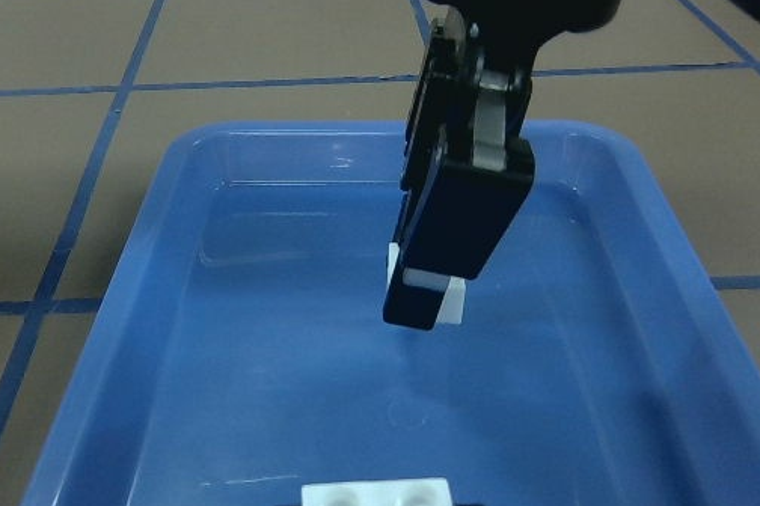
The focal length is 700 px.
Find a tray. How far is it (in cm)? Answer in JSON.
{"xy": [594, 404], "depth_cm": 29.7}
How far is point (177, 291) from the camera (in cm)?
34.8
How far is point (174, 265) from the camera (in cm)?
35.2
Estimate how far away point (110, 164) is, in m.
0.452
